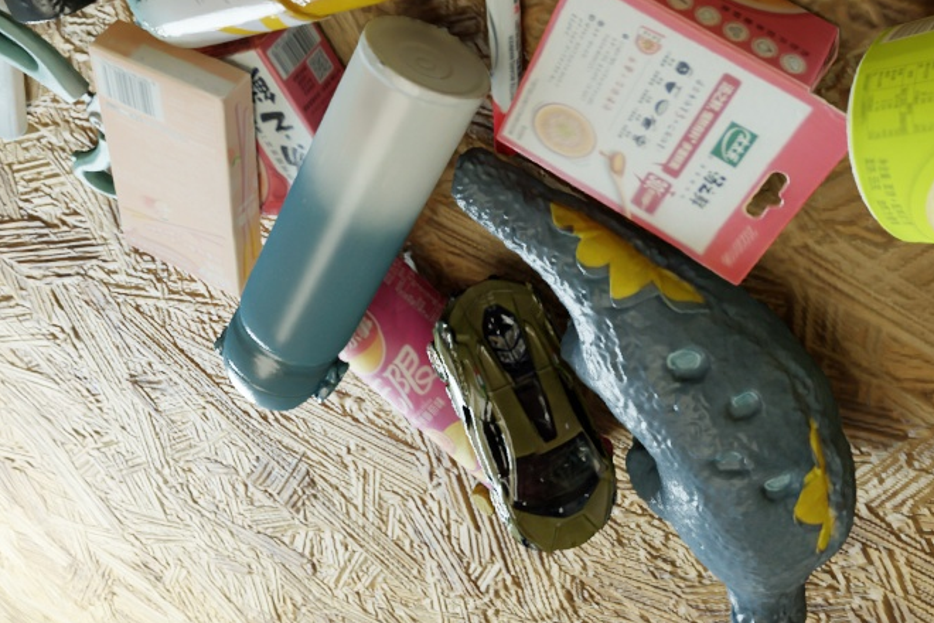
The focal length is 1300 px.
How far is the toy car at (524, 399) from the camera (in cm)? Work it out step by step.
Opposite edges: (473, 285), (576, 546)
Real size across the view ≈ 15.2 cm
Size in pixels = sqrt((576 - 473)^2 + (546 - 285)^2) = 281 px
Depth = focal length * real size / size in pixels = 1300 * 15.2 / 281 = 70.3 cm
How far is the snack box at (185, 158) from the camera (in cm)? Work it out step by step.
Opposite edges: (112, 24), (238, 296)
Real size across the view ≈ 16.3 cm
Size in pixels = sqrt((238 - 112)^2 + (296 - 24)^2) = 300 px
Depth = focal length * real size / size in pixels = 1300 * 16.3 / 300 = 70.6 cm
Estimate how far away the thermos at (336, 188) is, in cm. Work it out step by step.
Opposite edges: (441, 28), (254, 405)
Real size across the view ≈ 20.9 cm
Size in pixels = sqrt((441 - 254)^2 + (405 - 28)^2) = 421 px
Depth = focal length * real size / size in pixels = 1300 * 20.9 / 421 = 64.5 cm
